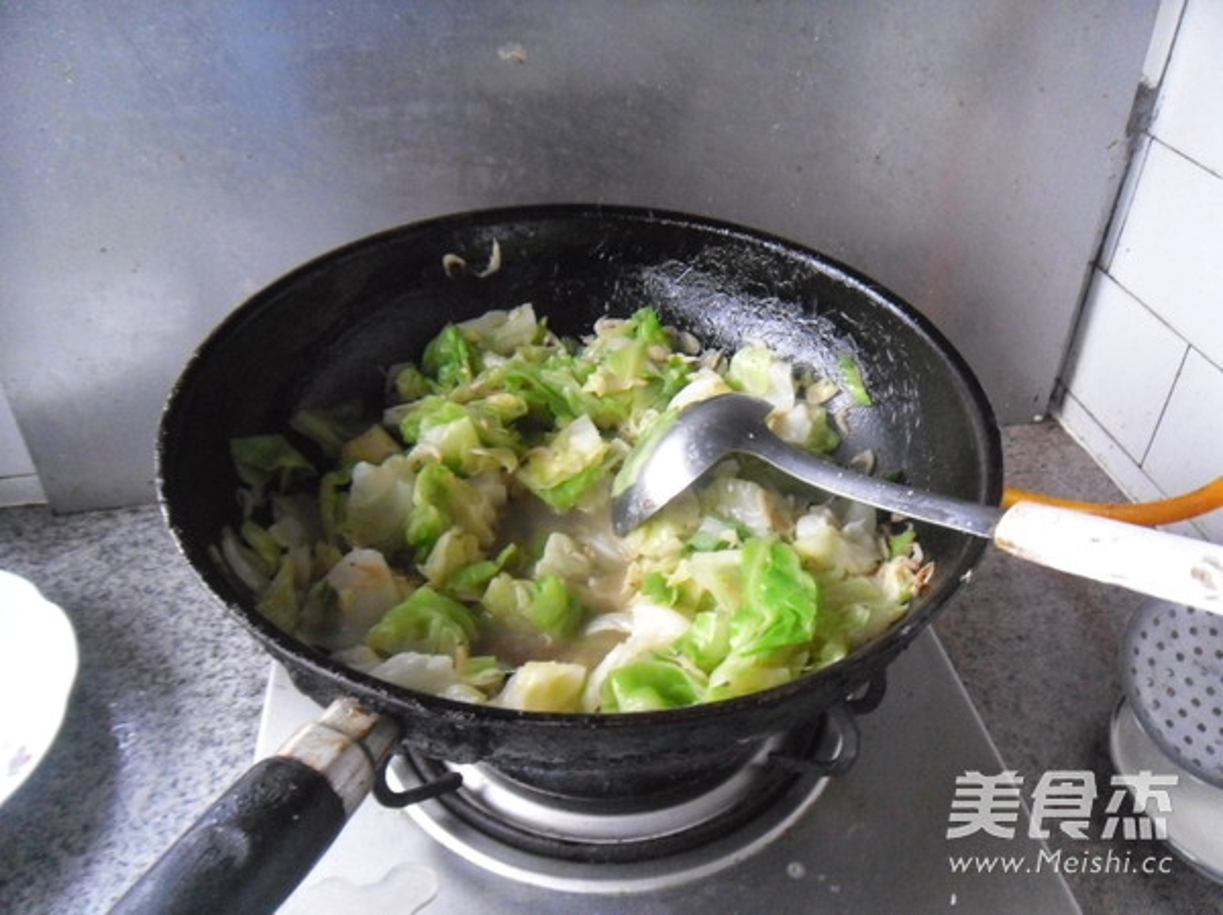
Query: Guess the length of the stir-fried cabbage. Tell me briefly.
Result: About 26.4 centimetres, I think.
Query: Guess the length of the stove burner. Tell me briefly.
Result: About 15.3 centimetres, I think.
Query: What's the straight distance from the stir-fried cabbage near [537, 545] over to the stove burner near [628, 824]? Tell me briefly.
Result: Looks like 11.9 centimetres.
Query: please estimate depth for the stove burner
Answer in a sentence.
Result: Its depth is about 57.1 centimetres.
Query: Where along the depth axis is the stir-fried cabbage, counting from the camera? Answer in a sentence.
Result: Its depth is about 62.7 centimetres.
